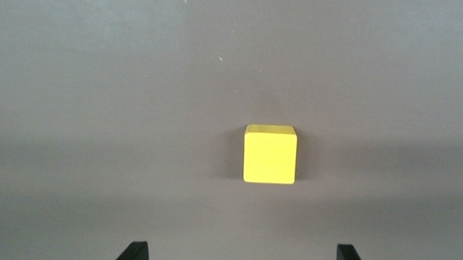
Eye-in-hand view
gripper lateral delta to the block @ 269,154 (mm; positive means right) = +15
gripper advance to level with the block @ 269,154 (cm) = 14.2
